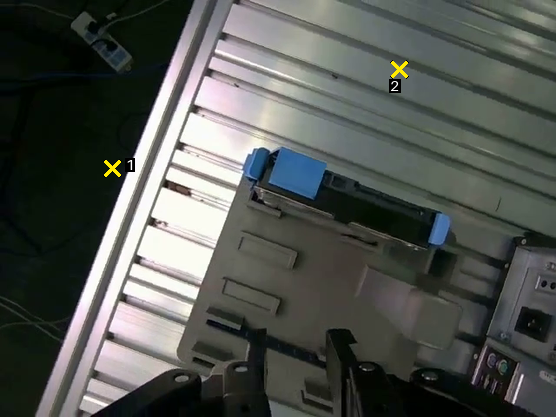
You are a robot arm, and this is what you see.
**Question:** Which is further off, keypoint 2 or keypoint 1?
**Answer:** Keypoint 1 is deeper.

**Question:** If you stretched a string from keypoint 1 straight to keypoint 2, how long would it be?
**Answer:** approx 1.057 m

